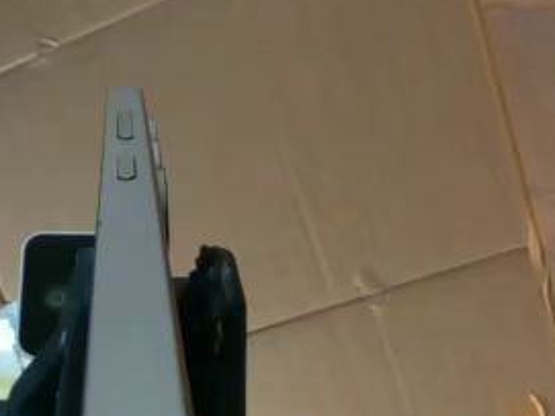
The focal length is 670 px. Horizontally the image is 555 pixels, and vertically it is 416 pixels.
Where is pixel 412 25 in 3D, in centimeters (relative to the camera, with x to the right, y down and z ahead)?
(12.7, -18.0, 72.2)

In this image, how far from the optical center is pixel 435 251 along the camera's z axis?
2.563 feet

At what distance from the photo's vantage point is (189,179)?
73.8 cm

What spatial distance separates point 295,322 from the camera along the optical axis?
31.05 inches

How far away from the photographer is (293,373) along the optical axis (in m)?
0.805

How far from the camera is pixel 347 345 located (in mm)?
801

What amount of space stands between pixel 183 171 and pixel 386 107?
220 mm

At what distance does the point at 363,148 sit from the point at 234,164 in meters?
0.135

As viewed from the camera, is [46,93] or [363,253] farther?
[363,253]

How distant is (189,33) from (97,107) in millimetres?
124

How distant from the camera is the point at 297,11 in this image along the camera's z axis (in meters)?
0.708

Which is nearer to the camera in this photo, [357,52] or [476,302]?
[357,52]

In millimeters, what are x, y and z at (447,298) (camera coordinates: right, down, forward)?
(182, 102, 796)

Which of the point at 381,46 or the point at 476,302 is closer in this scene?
the point at 381,46

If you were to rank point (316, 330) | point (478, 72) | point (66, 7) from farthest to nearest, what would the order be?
point (316, 330) → point (478, 72) → point (66, 7)

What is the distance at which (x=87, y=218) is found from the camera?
734mm

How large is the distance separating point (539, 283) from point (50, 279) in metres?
0.702

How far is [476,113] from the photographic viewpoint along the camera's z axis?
29.44 inches

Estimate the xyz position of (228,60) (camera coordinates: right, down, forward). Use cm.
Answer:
(-5.4, -15.3, 71.3)

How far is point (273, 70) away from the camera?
28.32 inches

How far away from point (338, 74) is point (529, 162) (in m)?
0.206

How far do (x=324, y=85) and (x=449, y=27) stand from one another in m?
0.129

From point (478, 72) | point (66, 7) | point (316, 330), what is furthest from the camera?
point (316, 330)
